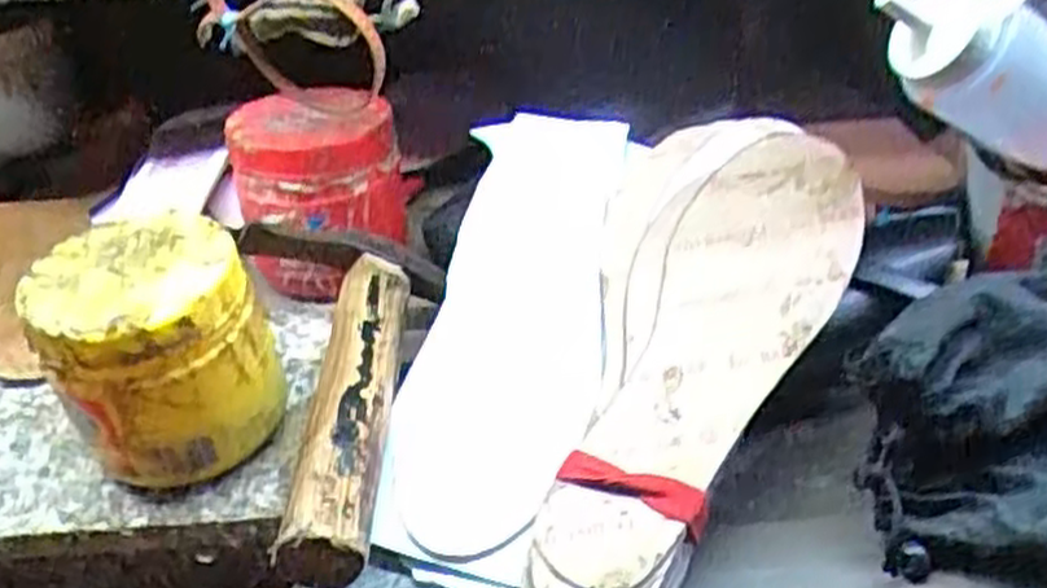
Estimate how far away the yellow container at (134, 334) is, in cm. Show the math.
Edges: (96, 225), (215, 478)
Physical size: about 12.6 cm
Size in the image = sqrt((215 - 96)^2 + (478 - 225)^2) = 280 px
Focal length: about 1020 px
Distance = focal length * physical size / size in the image = 1020 * 12.6 / 280 = 45.9 cm
